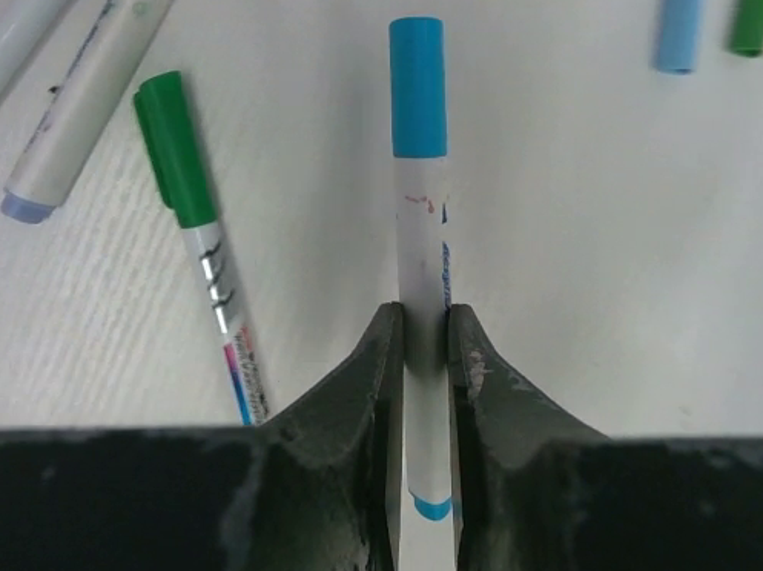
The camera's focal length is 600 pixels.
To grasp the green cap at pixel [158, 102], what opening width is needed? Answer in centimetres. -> Approximately 1.3 centimeters
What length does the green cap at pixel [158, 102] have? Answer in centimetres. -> Approximately 4.0 centimeters
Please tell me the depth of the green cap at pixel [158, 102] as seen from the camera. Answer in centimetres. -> Approximately 15.8 centimeters
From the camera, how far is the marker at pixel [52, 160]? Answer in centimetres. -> Approximately 15.2 centimeters
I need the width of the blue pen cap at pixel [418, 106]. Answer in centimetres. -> Approximately 1.1 centimeters
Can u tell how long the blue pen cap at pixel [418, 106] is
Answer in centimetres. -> Approximately 3.0 centimeters
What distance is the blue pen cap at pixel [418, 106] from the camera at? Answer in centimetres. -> Approximately 13.0 centimeters
